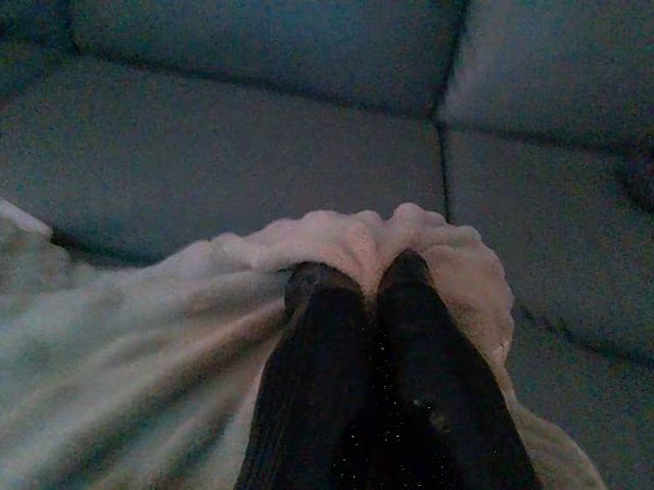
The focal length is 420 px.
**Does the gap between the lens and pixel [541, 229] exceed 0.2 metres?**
yep

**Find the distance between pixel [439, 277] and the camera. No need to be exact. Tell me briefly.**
About 0.11 metres.

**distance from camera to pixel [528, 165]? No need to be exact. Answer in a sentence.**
It's 0.48 metres away.

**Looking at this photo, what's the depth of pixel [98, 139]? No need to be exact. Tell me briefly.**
0.42 metres.

